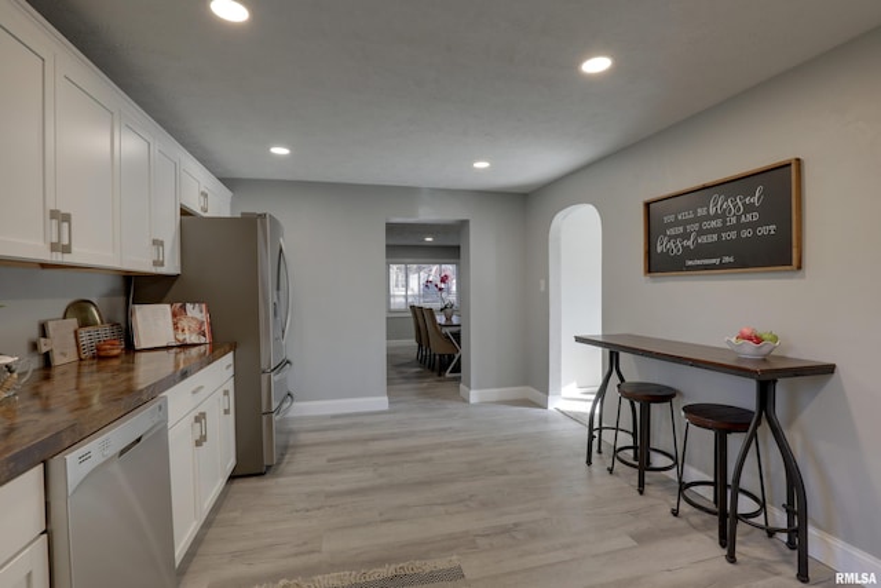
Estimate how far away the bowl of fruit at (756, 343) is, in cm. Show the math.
Opposite edges: (727, 338), (775, 348)
Physical size ~ 23.9 cm
Size in pixels = sqrt((775 - 727)**2 + (348 - 338)**2) = 49 px
Focal length ~ 420 px
Depth = focal length * physical size / size in pixels = 420 * 23.9 / 49 = 204.9 cm
